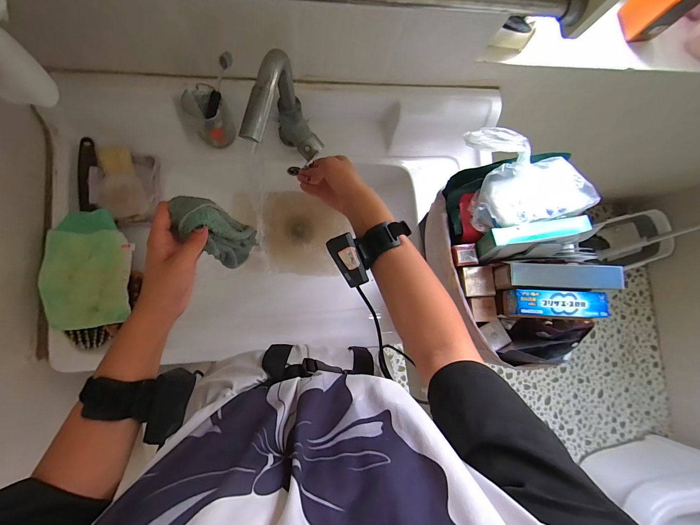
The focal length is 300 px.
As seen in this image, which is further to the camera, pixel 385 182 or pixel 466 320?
pixel 385 182

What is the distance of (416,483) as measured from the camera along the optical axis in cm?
19.9

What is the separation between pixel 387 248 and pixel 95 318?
17.49 inches

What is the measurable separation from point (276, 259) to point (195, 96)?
0.333 metres

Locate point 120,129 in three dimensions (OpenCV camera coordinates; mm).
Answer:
(-411, -240, 542)

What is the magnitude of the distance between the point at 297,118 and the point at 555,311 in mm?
482

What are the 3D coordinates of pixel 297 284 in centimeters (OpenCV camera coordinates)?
(-11.2, 4.7, 65.0)

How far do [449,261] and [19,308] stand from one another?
0.615m

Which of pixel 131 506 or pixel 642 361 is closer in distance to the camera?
pixel 131 506

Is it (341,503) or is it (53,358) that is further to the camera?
(53,358)

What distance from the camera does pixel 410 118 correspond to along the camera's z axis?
581 millimetres

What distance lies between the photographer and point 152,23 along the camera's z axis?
0.463 metres

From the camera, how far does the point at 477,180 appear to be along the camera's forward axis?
397 mm

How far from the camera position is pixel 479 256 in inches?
16.27

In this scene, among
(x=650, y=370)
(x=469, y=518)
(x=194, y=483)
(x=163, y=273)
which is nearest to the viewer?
(x=469, y=518)

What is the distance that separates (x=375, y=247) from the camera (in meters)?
0.385

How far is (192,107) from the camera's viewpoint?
19.13 inches

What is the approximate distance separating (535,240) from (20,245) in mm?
724

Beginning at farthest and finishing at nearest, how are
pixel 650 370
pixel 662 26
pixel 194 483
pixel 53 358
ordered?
pixel 650 370 → pixel 662 26 → pixel 53 358 → pixel 194 483

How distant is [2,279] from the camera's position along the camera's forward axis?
41.8 centimetres

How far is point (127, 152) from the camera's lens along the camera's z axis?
0.524 metres

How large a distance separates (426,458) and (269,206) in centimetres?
58.0

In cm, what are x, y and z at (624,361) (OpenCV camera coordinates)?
(145.9, 52.3, 159.7)
